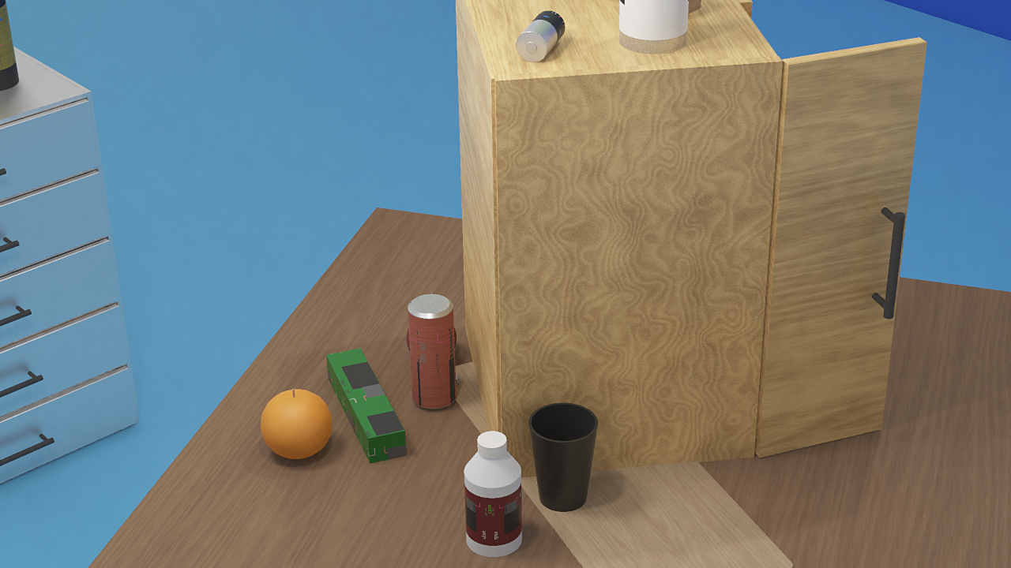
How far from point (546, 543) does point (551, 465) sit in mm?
84

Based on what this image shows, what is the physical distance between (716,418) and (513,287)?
0.978ft

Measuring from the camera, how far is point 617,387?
74.04 inches

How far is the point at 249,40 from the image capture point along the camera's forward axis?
209.74 inches

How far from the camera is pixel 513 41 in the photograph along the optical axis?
69.60 inches

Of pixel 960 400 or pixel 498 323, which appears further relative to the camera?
pixel 960 400

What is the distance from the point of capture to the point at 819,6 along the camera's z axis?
5.510 meters

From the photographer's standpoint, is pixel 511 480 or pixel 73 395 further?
pixel 73 395

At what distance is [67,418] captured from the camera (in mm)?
3386

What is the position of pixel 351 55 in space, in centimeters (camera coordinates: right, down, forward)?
(-47.0, -69.5, 521.1)

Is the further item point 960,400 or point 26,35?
point 26,35

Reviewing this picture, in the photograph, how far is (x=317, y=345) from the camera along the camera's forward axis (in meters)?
2.174

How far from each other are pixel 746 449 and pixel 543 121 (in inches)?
19.10

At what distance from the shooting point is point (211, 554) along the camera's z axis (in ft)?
5.959

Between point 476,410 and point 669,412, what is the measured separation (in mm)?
254

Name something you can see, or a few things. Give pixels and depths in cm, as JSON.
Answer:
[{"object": "battery", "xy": [540, 36], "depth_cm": 170.1}, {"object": "box", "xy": [366, 405], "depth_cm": 199.1}]

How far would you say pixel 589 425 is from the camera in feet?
6.106

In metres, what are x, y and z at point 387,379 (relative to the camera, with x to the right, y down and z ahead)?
(-0.145, 0.118, 2.104)
